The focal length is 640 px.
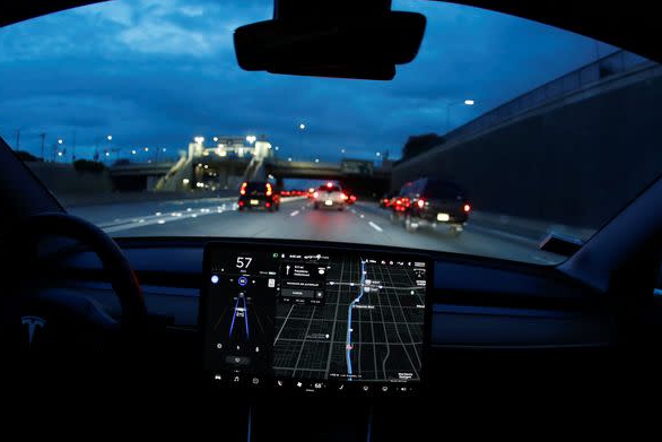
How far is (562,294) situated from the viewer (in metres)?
4.10

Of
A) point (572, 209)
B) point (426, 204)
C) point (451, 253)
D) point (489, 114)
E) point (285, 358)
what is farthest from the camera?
point (489, 114)

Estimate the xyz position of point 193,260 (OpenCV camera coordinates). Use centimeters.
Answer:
(-97, 28, 449)

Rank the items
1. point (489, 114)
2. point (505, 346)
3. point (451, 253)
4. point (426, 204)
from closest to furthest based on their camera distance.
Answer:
1. point (505, 346)
2. point (451, 253)
3. point (426, 204)
4. point (489, 114)

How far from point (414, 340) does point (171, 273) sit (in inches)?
74.6

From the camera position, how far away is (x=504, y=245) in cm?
1729

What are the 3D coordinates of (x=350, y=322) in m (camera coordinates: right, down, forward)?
(0.10, 0.50, 3.11)

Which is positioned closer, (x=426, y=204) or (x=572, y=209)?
(x=426, y=204)

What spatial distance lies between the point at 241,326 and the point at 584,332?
2123mm

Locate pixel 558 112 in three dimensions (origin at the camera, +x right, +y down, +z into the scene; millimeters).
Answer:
(11228, -5335, 31690)

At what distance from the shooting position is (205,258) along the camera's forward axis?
122 inches

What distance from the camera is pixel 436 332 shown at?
3.70m

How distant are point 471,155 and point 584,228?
24142mm

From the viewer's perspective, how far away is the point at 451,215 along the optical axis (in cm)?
2204

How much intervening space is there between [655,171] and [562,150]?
35.1ft

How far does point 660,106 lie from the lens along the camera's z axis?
20.8 m

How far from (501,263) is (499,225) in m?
28.0

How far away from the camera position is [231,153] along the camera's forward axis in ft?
205

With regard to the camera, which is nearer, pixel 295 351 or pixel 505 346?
pixel 295 351

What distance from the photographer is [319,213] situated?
113 ft

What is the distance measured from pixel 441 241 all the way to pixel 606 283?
45.5ft

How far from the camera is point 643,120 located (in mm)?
21931

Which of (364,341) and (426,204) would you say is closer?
(364,341)
